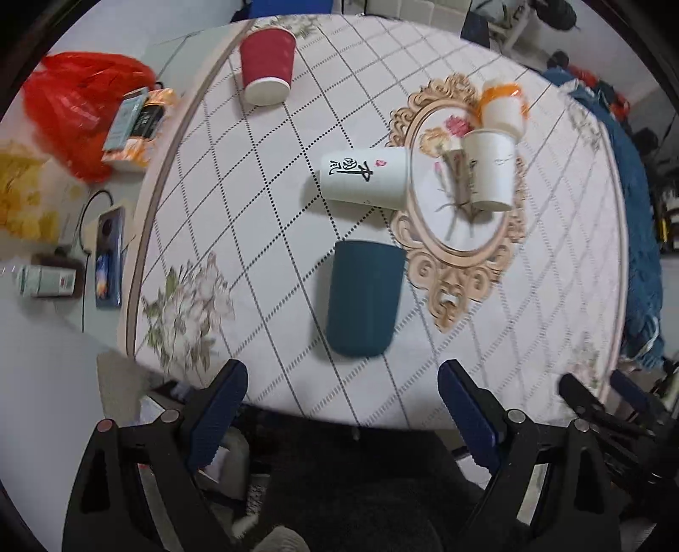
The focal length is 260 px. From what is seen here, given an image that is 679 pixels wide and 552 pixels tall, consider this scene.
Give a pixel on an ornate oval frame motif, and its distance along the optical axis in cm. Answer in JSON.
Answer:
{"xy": [460, 187], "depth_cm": 28.8}

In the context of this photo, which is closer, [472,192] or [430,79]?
[472,192]

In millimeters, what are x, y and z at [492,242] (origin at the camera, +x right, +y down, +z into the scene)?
(192, -58, 288)

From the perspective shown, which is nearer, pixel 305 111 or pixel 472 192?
pixel 472 192

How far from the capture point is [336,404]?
0.286 metres

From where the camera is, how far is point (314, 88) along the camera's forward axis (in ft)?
0.952

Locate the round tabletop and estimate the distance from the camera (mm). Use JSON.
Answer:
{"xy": [263, 237], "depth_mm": 289}

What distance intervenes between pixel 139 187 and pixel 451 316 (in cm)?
48.2

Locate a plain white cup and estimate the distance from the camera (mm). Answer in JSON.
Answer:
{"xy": [487, 169], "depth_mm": 235}

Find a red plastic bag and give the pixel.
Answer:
[71, 114]

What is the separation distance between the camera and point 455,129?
0.288 meters

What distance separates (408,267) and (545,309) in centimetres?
22.2

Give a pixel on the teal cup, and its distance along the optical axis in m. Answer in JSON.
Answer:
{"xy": [361, 297], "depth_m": 0.225}

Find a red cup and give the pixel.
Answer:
[267, 63]

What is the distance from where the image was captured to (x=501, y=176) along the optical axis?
0.759 feet

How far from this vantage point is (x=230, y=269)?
0.949 ft

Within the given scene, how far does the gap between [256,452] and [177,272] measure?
2.230ft

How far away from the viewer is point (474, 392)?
3.16 inches

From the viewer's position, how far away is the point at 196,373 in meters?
0.286

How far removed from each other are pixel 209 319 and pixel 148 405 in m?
0.566

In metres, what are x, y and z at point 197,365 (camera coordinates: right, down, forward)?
(-0.183, 0.099, 0.287)

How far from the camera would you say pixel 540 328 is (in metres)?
0.286
